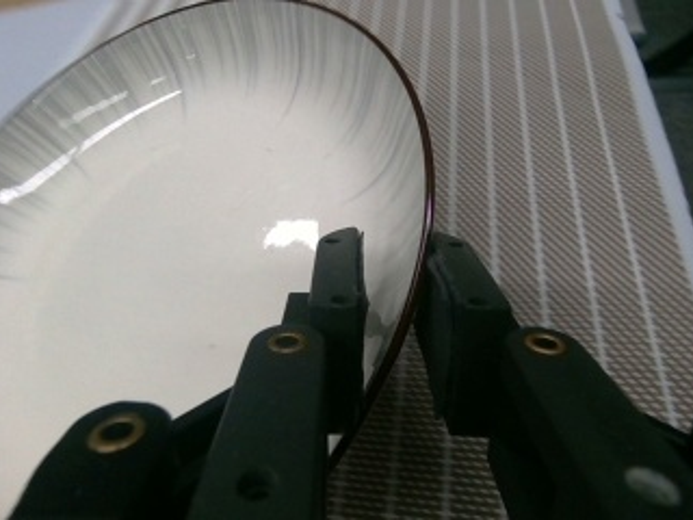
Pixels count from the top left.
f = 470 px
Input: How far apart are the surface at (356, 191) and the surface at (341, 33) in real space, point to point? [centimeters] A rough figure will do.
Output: 5
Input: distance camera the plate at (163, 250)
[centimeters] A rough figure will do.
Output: 16
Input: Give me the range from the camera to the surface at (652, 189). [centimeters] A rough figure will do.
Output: 14
